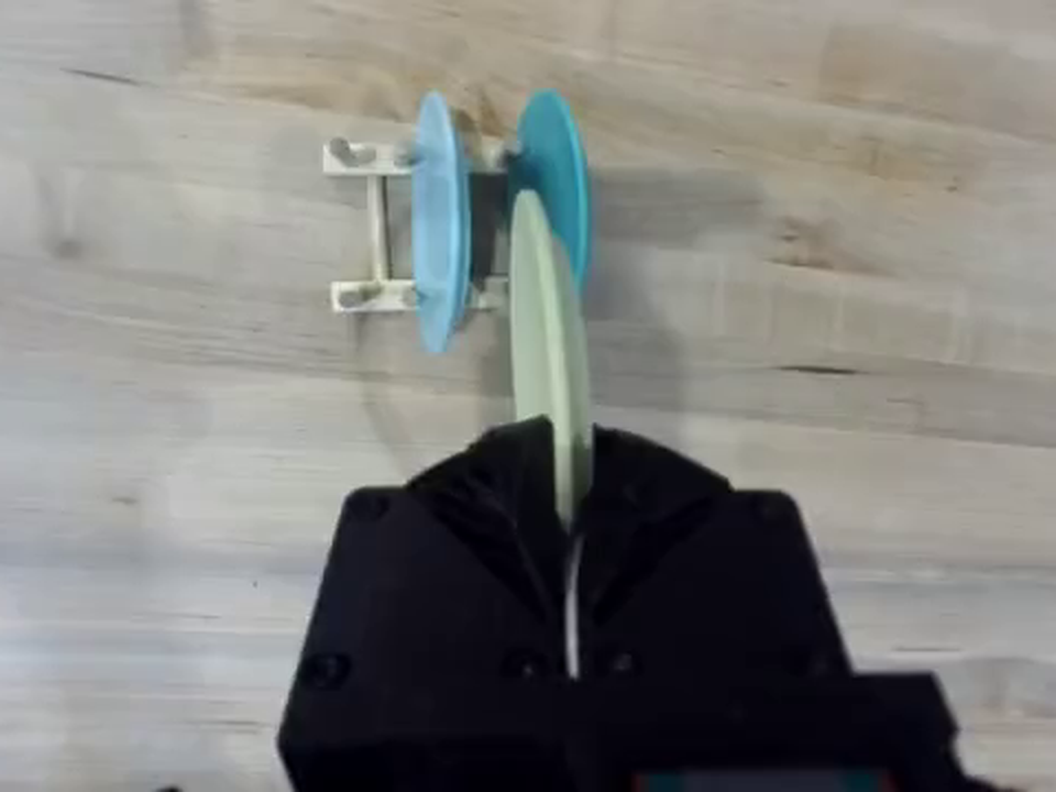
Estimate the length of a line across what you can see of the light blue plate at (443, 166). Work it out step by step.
Real span ≈ 10.6 cm
Opposite edges: (441, 97), (441, 350)
Span in the image = 350 - 97 = 253 px
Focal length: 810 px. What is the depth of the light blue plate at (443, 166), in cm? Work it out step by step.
Distance from the camera = focal length * real span / span in the image = 810 * 10.6 / 253 = 33.9 cm
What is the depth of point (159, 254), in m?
0.404
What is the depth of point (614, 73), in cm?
42.7
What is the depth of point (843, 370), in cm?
47.6
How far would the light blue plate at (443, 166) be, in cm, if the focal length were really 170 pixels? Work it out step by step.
Distance from the camera = focal length * real span / span in the image = 170 * 10.6 / 253 = 7.1 cm
